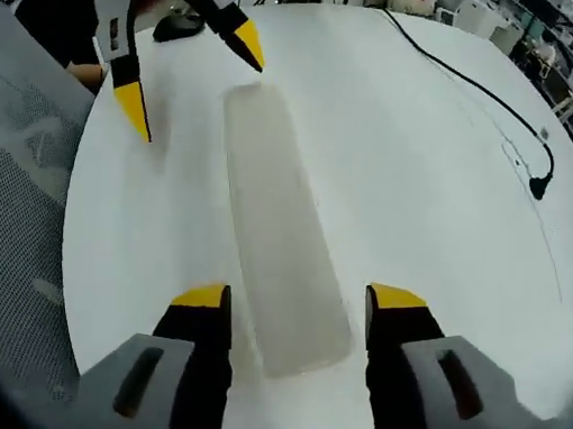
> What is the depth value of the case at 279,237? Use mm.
178 mm from the camera.
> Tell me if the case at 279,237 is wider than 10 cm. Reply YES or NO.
NO
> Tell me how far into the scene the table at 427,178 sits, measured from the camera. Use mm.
Its depth is about 215 mm.
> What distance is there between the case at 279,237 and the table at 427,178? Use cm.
The distance is about 16 cm.
